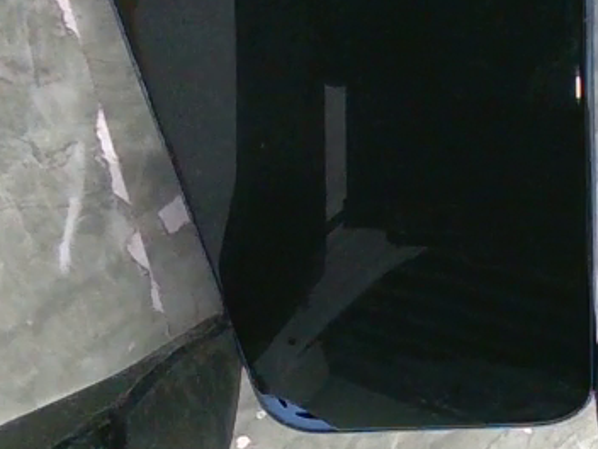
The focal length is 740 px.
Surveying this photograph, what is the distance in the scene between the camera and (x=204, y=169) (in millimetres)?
128

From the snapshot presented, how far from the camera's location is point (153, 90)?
0.411ft

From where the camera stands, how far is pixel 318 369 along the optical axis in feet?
0.47

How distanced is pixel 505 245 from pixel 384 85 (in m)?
0.04

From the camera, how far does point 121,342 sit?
6.01 inches

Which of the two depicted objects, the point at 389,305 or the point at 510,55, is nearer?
the point at 510,55

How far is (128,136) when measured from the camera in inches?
5.30

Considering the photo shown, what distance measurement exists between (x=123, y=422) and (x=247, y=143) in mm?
49

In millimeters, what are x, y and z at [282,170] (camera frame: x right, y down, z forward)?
(-2, -9, 126)

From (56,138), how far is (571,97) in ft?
0.28

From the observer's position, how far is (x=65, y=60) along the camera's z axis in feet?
0.41

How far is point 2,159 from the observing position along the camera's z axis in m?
0.13

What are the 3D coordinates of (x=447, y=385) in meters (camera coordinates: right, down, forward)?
(0.029, 0.031, 0.139)

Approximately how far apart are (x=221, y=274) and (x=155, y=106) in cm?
3.1

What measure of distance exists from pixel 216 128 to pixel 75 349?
0.06 metres

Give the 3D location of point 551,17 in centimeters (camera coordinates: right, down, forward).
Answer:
(3.9, -3.2, 11.0)

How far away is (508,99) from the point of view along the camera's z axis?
0.12 metres

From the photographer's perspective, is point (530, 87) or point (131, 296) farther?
point (131, 296)

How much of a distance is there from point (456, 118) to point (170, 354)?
60 millimetres

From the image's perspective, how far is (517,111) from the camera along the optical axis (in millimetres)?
116
